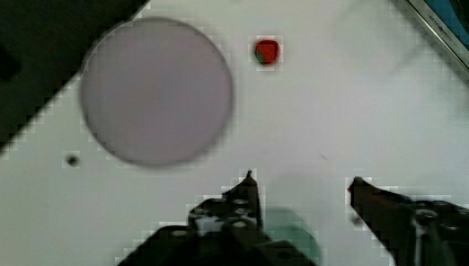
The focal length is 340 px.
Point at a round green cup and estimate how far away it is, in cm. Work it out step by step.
Pixel: (293, 235)
Edge pixels: (266, 214), (319, 247)
Size in the image = √((319 − 266)² + (247 − 214)²) = 62 px
Real size ≈ 10.1 cm
Distance from the camera = focal length × real size / size in the image = 340 × 10.1 / 62 = 55.4 cm
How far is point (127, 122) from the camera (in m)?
0.535
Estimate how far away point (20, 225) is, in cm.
53.2
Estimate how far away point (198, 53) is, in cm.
54.3
